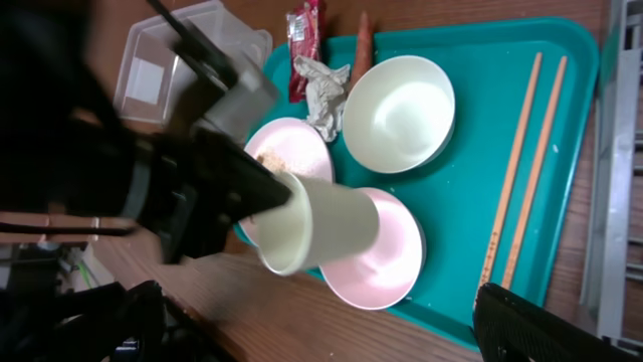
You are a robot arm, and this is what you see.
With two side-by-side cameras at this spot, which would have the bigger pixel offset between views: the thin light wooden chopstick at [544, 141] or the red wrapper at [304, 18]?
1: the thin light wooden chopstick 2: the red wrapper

1

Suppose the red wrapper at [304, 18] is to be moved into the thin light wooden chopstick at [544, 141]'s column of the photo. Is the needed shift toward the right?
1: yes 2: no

1

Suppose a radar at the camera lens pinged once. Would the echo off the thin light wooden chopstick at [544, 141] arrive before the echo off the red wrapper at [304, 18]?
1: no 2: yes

2

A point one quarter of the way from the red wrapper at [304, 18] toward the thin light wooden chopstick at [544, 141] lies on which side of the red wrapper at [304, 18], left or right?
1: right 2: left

1

